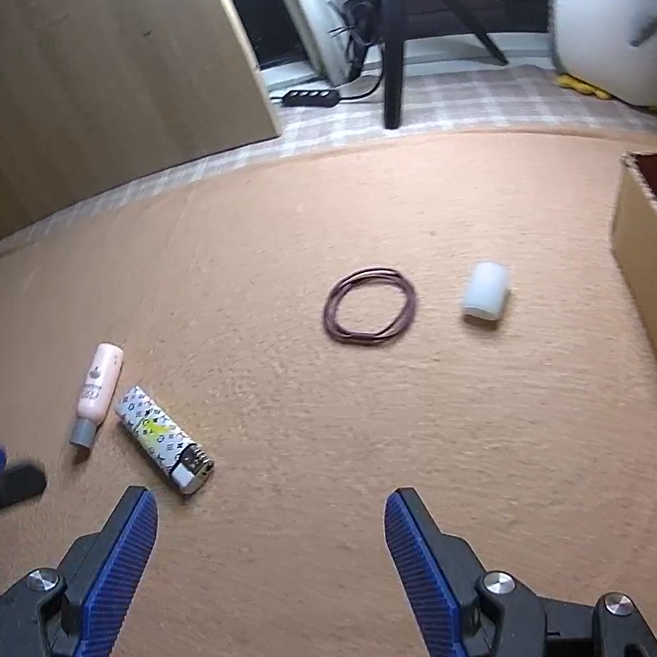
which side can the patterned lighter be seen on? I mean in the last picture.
Left
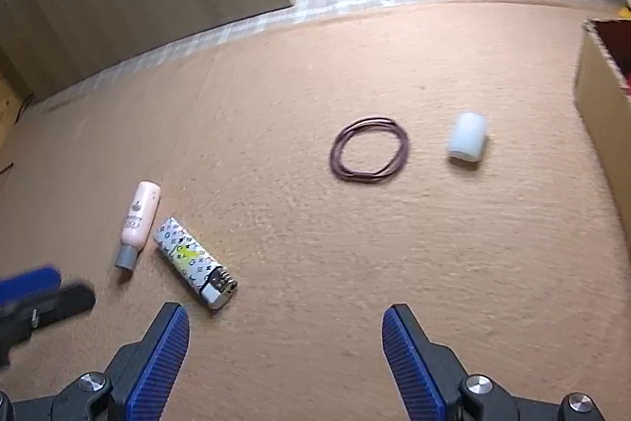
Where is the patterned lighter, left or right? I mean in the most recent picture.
Left
